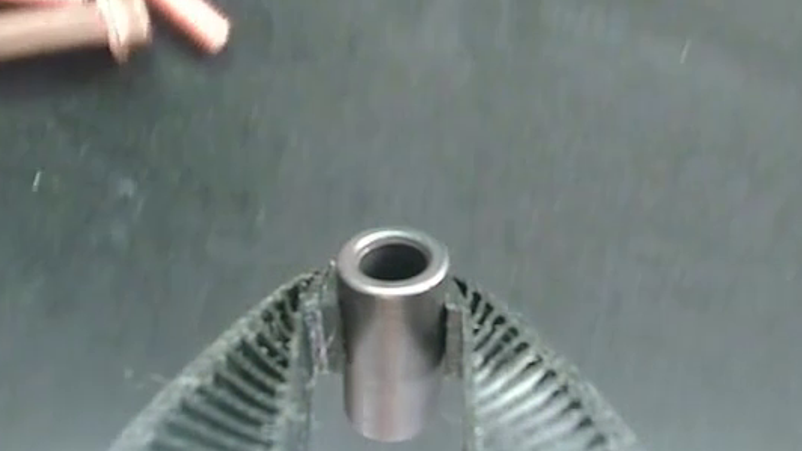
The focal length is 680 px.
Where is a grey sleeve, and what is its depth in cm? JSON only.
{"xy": [392, 350], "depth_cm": 12.0}
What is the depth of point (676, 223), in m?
0.26
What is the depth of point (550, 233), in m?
0.23
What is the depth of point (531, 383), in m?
0.10
